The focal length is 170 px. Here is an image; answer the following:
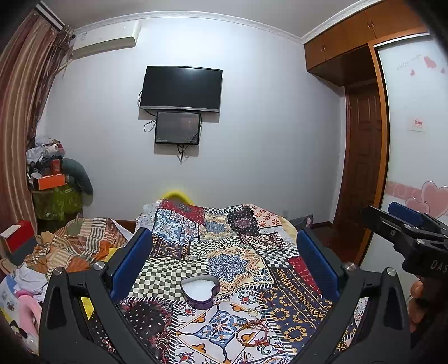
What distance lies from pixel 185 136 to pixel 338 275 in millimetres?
1495

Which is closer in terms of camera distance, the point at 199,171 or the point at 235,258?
the point at 235,258

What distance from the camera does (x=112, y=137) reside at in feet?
4.398

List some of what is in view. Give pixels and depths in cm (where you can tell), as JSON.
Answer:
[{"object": "TV", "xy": [181, 88], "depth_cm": 134.8}, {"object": "wardrobe", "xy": [414, 168]}, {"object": "patchwork bedspread", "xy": [224, 252], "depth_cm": 55.7}, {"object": "cluttered stand", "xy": [53, 191]}, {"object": "purple heart-shaped box", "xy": [199, 290], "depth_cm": 35.9}, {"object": "red beaded bracelet", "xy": [252, 336]}]

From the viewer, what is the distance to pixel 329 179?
77.48 inches

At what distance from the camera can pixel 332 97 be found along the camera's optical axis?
1784 millimetres

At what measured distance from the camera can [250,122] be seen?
161.0 cm

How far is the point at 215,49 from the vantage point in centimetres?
138.8

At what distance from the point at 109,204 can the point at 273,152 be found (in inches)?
69.94

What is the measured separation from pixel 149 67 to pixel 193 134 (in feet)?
2.646

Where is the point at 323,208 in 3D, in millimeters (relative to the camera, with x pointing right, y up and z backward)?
(1341, -383, -2044)

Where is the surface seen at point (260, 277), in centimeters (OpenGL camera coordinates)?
(9.7, -25.7, -40.2)

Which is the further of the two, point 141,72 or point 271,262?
point 141,72

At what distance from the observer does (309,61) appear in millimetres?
1538

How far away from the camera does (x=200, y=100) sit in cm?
140.9

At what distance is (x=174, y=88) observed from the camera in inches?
52.62

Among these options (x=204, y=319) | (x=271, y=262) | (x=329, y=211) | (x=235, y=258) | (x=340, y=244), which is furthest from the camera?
(x=329, y=211)

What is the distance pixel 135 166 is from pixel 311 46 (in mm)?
2415
